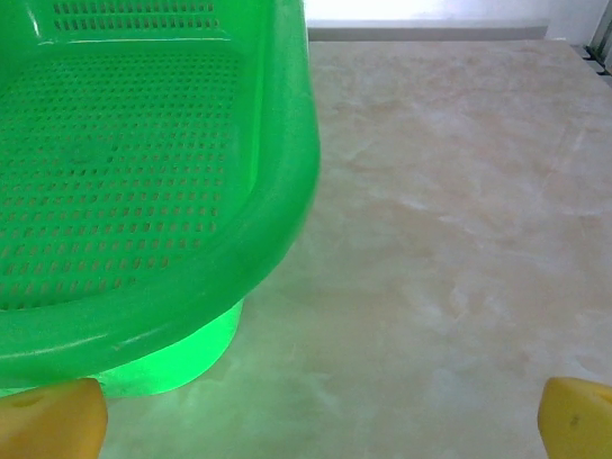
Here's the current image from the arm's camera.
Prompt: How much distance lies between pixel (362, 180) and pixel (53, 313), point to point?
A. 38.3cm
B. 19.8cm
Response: B

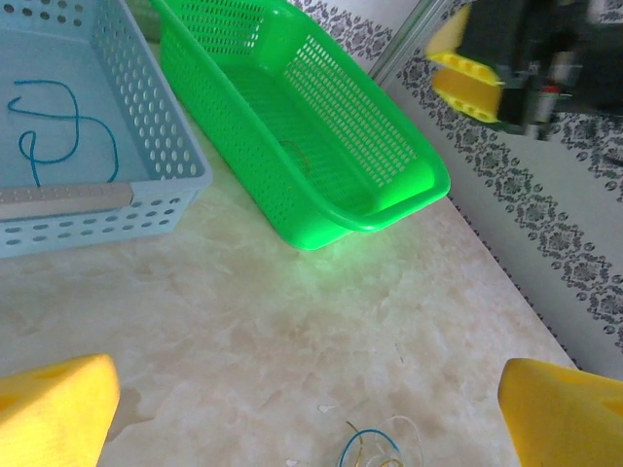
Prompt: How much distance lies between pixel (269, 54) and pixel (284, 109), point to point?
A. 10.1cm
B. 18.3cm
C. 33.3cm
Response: A

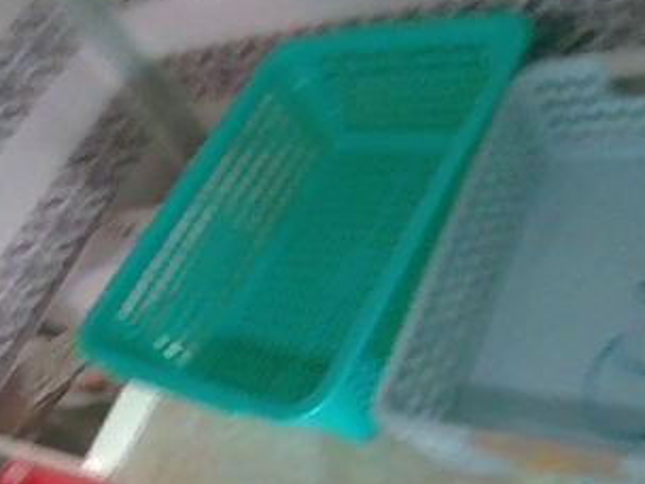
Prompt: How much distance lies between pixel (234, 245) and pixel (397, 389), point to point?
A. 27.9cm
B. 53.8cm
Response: A

